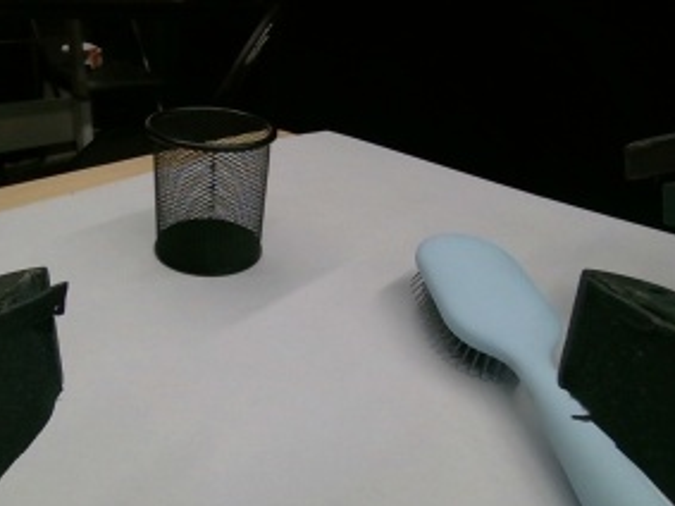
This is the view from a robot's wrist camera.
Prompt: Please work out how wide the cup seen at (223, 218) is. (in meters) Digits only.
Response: 0.075

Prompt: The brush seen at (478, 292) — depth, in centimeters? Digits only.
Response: 31.2

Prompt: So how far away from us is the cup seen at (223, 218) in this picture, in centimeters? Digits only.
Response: 35.3

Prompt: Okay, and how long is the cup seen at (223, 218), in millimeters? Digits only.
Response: 126

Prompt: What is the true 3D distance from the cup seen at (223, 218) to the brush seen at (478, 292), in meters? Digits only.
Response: 0.171

